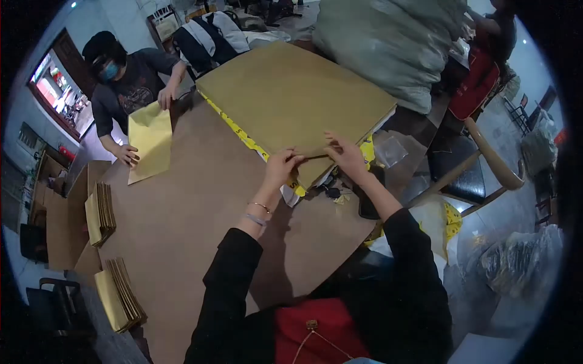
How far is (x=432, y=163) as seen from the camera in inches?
25.55

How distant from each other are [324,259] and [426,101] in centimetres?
76.5

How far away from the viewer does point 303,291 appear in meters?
0.425

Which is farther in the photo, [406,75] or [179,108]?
[179,108]

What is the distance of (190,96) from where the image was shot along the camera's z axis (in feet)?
2.439

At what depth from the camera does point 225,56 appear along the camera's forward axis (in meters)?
0.899

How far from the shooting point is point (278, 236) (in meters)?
0.487

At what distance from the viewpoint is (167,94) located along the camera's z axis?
60.3cm

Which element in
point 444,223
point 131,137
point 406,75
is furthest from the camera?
point 444,223

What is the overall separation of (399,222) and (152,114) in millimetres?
972

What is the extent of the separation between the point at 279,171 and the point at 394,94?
56.6 cm

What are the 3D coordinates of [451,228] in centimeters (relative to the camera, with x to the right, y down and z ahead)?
(96.1, 25.1, 73.7)

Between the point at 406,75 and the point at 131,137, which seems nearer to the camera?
the point at 406,75

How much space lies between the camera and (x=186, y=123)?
674 mm

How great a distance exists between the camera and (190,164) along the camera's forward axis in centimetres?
65.7

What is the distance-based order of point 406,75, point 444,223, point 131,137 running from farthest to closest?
point 444,223
point 131,137
point 406,75

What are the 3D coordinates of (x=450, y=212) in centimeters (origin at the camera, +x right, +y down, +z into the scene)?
(83.2, 13.7, 65.7)

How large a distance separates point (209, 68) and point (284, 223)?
102.0 centimetres

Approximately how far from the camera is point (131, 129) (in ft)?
1.980

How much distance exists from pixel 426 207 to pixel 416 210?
2.48 inches

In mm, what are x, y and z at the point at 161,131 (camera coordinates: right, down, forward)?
(-526, -226, 635)

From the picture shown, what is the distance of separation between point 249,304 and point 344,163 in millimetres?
415
